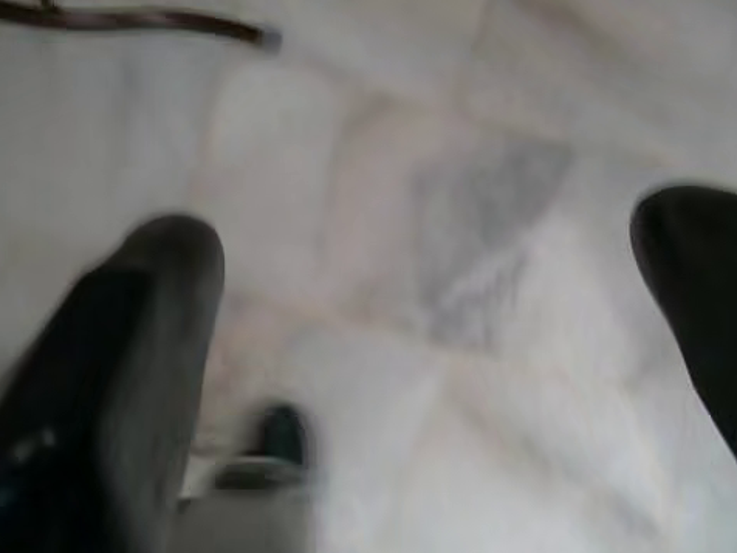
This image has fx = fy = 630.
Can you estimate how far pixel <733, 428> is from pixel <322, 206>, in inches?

Roughly 24.0 in

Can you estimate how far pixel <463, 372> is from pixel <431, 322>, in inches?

Roughly 2.4 in

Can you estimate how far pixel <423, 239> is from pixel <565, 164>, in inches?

Roughly 7.1 in

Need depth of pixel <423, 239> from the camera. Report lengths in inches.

Roughly 26.5 in

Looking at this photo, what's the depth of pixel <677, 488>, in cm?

Roughly 64.1 cm

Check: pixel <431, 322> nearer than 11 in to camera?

No

